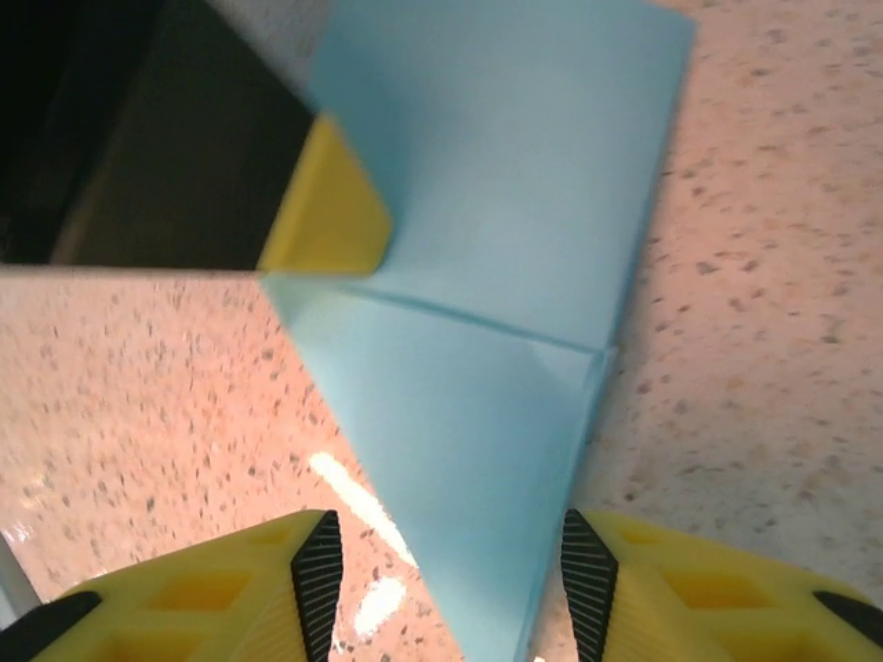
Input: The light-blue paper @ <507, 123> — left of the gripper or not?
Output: No
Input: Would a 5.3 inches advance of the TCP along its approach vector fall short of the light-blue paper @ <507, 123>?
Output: No
